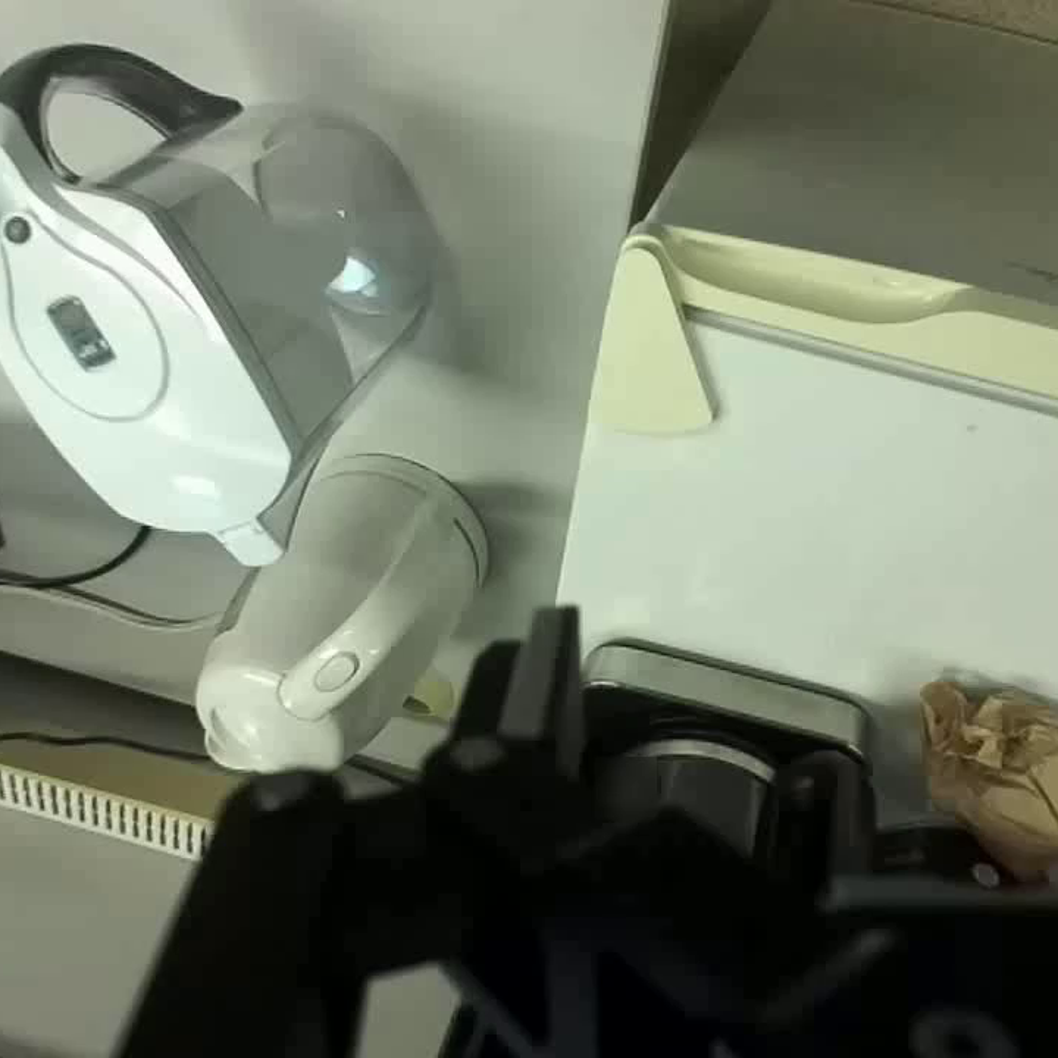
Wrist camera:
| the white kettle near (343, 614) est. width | 142mm. |
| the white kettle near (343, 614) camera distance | 720mm. |
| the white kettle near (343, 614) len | 255mm. |
